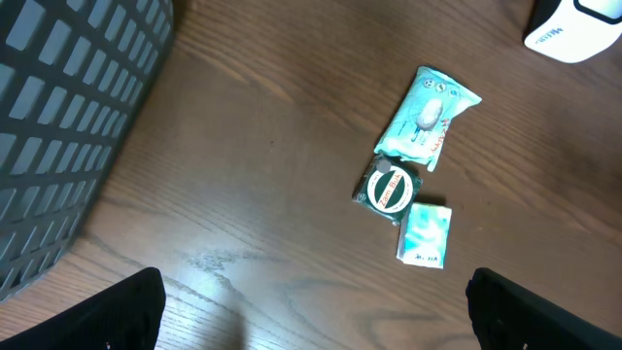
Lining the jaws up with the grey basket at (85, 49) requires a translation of 15.6 cm left and 5.6 cm up.
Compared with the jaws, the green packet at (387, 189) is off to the right.
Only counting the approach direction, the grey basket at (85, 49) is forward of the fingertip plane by 15.9 cm.
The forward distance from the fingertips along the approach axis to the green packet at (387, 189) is 26.2 cm.
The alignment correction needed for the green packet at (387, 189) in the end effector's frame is 8.8 cm right and 10.8 cm down.
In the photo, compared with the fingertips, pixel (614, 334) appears lower.
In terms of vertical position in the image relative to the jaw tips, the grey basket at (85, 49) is further up.
